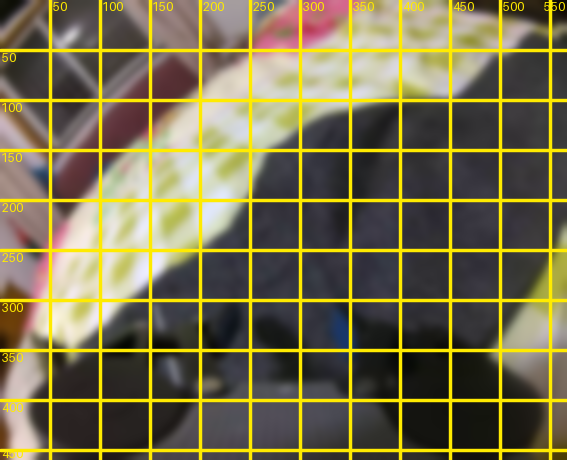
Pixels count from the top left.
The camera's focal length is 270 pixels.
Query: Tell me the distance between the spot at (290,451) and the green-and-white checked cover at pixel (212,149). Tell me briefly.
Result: About 44.3 centimetres apart.
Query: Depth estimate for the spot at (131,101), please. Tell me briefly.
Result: Depth: 156.6 centimetres.
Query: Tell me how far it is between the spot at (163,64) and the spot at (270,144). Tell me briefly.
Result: 195.2 centimetres or so.
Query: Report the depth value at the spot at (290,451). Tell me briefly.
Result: Looks like 3.9 centimetres.
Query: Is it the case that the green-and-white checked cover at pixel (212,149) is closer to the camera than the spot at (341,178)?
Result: nope
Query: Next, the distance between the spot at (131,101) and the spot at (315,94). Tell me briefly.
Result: Around 193.0 centimetres.
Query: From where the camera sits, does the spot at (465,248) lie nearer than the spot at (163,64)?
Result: yep
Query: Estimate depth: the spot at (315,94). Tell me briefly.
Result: The spot at (315,94) sits about 35.7 centimetres away.
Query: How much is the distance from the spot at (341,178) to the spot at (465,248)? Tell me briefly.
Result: I'd say 9.4 centimetres.
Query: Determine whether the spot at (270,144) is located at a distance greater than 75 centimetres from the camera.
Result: nope
